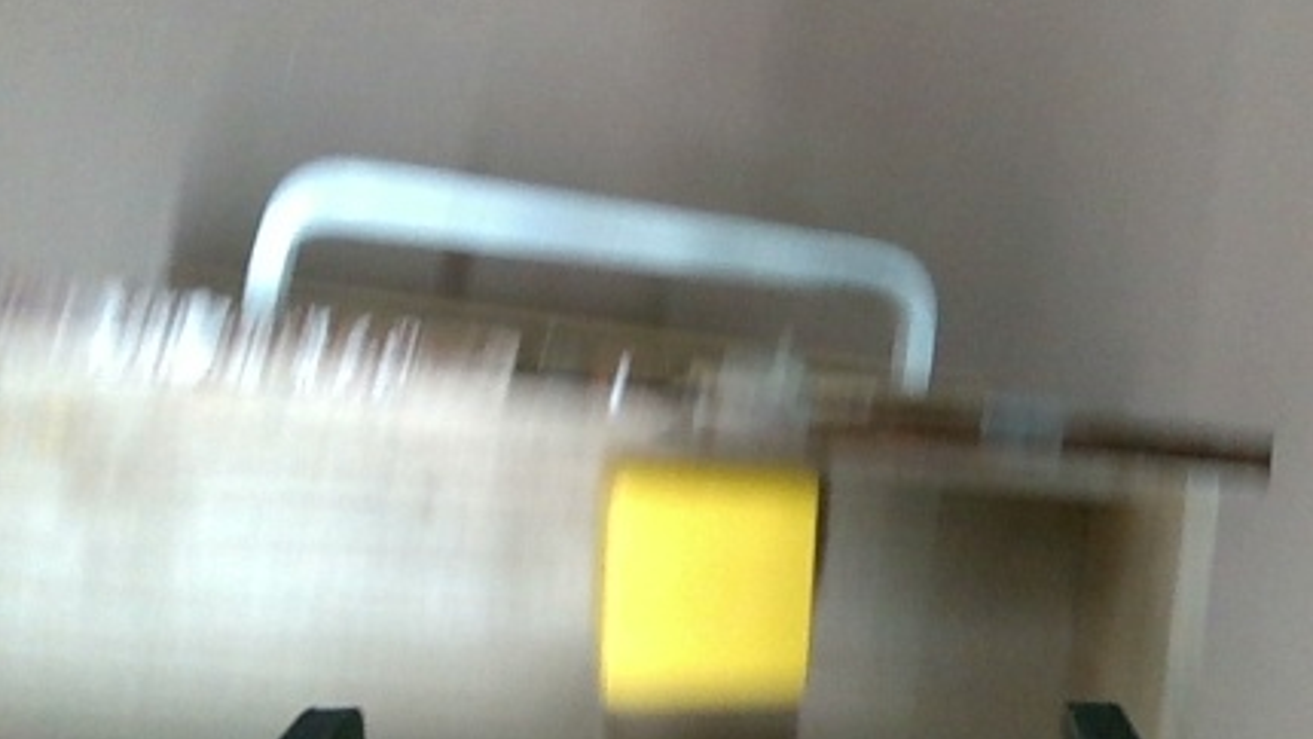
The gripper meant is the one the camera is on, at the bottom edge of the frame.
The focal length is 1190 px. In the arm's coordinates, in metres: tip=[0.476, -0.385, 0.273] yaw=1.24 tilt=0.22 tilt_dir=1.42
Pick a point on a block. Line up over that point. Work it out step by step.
Block: at (703, 587)
Going straight down, the gripper lands at: (634, 516)
Error right in the image ≈ 0.017 m
Error up in the image ≈ -0.021 m
Image right, in the arm's axes = (cos(yaw), sin(yaw)) = (cos(1.24), sin(1.24)) = (0.325, 0.946)
Image up, in the arm's axes = (-sin(yaw), cos(yaw)) = (-0.946, 0.325)
Move = error right × image right + error up × image up = 0.017 × (0.325, 0.946) + (-0.021) × (-0.946, 0.325) = (0.025, 0.009) m
New position = tip + move = (0.476, -0.385) + (0.025, 0.009) = (0.501, -0.376) m
Distance to move = √(0.025² + 0.009²) = 0.027 m
Lined up already (within 0.02 m)? 0.027 ≥ 0.02, so no
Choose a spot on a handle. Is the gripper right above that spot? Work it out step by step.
Handle: at (600, 227)
Going straight down, the gripper lands at: (634, 516)
Error right in the image ≈ 0.002 m
Error up in the image ≈ 0.071 m
Image right, in the arm's axes = (cos(yaw), sin(yaw)) = (cos(1.24), sin(1.24)) = (0.325, 0.946)
Image up, in the arm's axes = (-sin(yaw), cos(yaw)) = (-0.946, 0.325)
Move = error right × image right + error up × image up = 0.002 × (0.325, 0.946) + 0.071 × (-0.946, 0.325) = (-0.067, 0.025) m
New position = tip + move = (0.476, -0.385) + (-0.067, 0.025) = (0.409, -0.360) m
Distance to move = √((-0.067)² + 0.025²) = 0.072 m
Lined up (within 0.02 m)? 0.072 ≥ 0.02, so no
